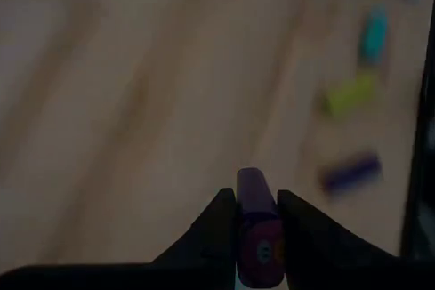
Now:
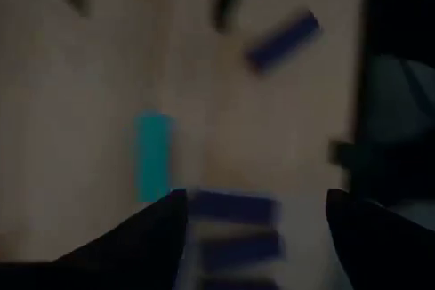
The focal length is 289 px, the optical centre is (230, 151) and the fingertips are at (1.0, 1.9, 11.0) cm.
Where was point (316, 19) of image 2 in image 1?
[379, 163]
